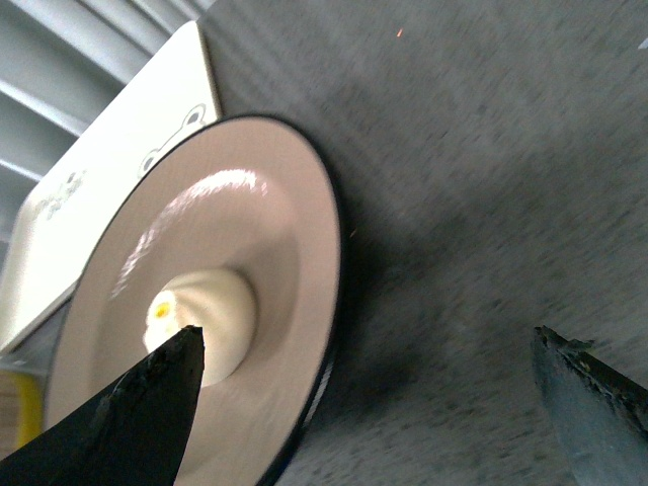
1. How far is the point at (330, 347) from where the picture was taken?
It's about 13.7 cm away.
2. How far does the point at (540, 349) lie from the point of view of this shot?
9.6 cm, roughly.
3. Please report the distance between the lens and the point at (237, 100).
Depth: 35.2 cm.
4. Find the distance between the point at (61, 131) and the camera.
The camera is 61.8 cm from the point at (61, 131).
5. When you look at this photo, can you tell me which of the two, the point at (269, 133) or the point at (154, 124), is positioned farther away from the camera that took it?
Probably the point at (154, 124).
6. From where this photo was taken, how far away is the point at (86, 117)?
The depth is 56.5 cm.
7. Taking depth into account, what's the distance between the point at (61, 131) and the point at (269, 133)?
Somewhere around 57.0 cm.
